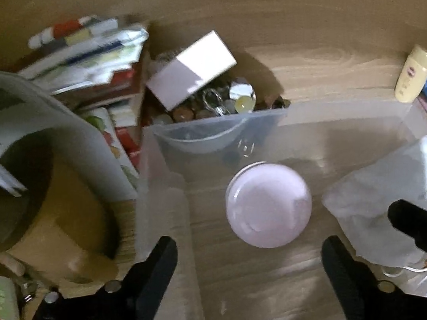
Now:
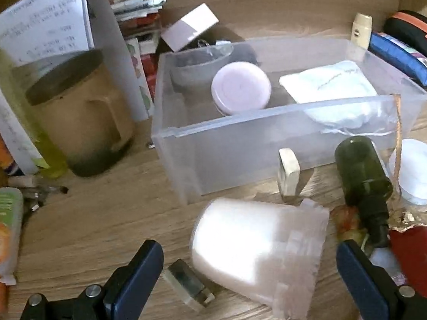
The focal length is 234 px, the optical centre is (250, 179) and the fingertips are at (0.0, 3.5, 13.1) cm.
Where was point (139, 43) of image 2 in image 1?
[110, 113]
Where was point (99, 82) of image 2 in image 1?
[56, 217]
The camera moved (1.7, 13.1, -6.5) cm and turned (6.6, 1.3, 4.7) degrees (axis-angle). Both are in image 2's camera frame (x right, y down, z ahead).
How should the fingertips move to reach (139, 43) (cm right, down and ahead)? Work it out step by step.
In image 1: (110, 113)
Lens distortion: too large to triangulate
Depth by eye: about 21.1 cm
Right of the camera: about -12.5 cm
Down from the camera: about -15.4 cm
Offset = (right, down, depth) - fingertips = (-12.5, -15.4, 21.1) - (0.0, 3.5, 13.1) = (-12.5, -18.9, 8.0) cm
Would closing now pinch that exact spot? no
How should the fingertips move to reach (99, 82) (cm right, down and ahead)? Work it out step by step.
In image 1: (56, 217)
Lens distortion: too large to triangulate
Depth by eye: about 16.3 cm
Right of the camera: about -13.3 cm
Down from the camera: about -8.6 cm
Offset = (right, down, depth) - fingertips = (-13.3, -8.6, 16.3) - (0.0, 3.5, 13.1) = (-13.3, -12.1, 3.2) cm
Would closing now pinch that exact spot? no
